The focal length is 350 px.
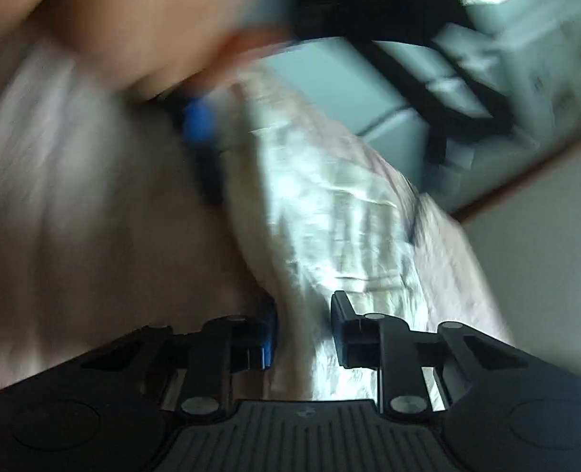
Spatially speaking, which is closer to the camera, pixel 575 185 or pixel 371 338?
pixel 371 338

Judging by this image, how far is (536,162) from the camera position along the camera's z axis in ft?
4.26

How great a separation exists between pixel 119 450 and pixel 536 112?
60.96 inches

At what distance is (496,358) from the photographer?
6.9cm

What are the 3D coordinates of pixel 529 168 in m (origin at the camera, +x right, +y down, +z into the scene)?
(1.085, -0.298, 1.317)

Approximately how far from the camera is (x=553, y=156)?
1.25 meters

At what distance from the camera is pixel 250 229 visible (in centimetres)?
14.1

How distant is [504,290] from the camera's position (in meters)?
1.28

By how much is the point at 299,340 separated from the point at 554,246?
152.8cm

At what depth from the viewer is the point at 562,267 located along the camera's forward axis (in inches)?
44.81

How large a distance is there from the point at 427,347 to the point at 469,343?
11 millimetres

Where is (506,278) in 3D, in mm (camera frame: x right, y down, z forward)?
(911, 186, 1290)

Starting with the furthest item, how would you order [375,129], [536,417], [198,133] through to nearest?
[375,129], [198,133], [536,417]

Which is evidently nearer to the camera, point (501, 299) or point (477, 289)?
point (477, 289)

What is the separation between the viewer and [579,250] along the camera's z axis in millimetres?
1102

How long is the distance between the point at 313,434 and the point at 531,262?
155.6 cm

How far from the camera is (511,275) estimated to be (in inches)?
50.32
